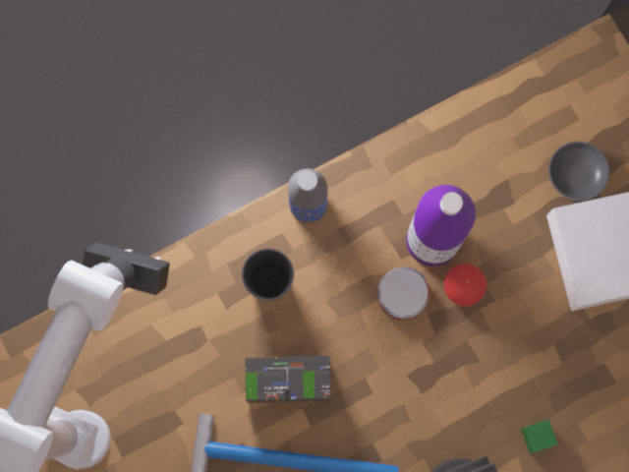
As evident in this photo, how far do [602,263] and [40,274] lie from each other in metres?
1.496

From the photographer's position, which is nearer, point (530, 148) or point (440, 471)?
point (440, 471)

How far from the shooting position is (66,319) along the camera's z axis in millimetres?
1674

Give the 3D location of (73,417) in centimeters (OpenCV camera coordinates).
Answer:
(-36.5, 27.4, 191.0)

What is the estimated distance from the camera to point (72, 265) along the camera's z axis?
170.8cm

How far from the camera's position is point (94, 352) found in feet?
6.851

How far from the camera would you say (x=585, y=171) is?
213.8 cm

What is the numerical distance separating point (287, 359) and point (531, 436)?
409 millimetres

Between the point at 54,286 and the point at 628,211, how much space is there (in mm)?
949

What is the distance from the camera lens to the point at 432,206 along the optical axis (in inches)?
73.06

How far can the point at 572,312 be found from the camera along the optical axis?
2099 millimetres

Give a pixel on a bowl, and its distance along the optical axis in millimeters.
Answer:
(579,171), 2138 millimeters

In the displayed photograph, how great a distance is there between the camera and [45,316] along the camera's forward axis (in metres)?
2.099

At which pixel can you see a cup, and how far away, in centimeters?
(267,274), 210.7 centimeters

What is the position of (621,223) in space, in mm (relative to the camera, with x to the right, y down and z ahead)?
(502, -20, 2067)

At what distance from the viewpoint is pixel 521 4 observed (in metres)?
3.159

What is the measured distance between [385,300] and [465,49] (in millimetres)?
1239
